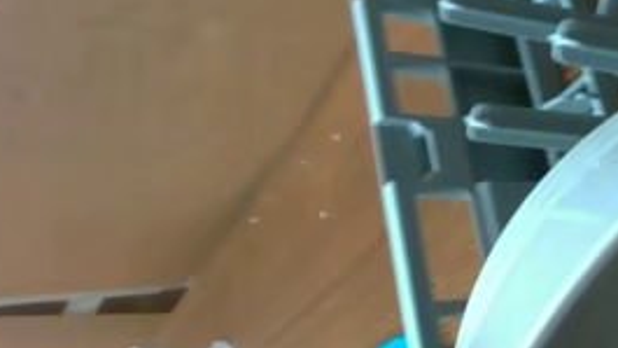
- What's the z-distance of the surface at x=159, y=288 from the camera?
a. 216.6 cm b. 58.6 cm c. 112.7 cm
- c
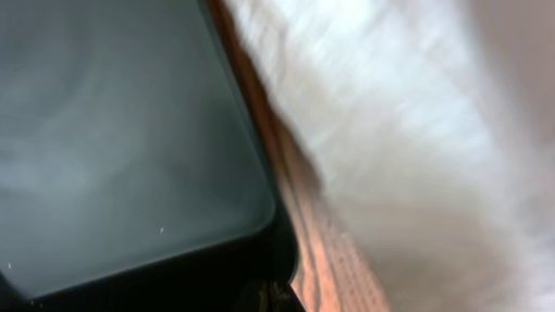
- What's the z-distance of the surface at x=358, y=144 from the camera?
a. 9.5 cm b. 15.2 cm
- b
